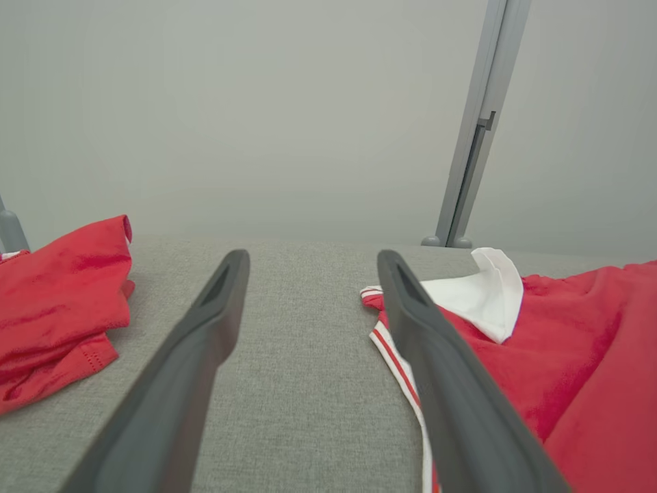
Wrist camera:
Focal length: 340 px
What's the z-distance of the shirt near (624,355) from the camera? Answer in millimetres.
239

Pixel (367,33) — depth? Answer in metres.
0.553

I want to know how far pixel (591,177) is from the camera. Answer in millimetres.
660

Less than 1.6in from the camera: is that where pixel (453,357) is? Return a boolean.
False

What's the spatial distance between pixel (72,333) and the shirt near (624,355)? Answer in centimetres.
39.2

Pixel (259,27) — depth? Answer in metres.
0.552

